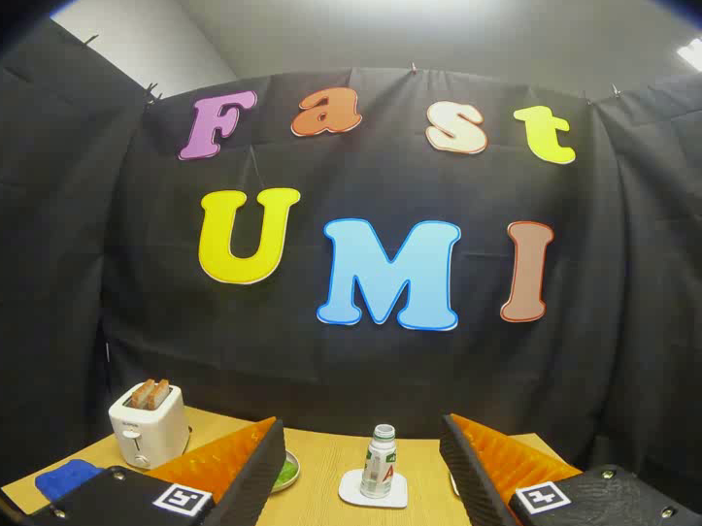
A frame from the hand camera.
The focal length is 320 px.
depth order the point at <456, 97> vs the point at <301, 507> - farther = point at <456, 97>
depth order the point at <593, 455> vs the point at <306, 521> - farther = point at <593, 455>
depth reading for the point at <463, 380> (cm) = 69.7
